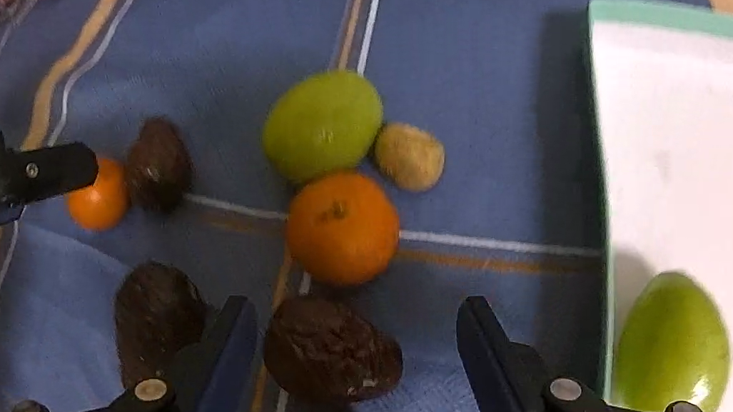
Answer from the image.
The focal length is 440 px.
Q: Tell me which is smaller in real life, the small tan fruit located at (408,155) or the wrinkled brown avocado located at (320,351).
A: The small tan fruit.
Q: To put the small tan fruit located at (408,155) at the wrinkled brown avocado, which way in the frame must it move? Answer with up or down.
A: Down.
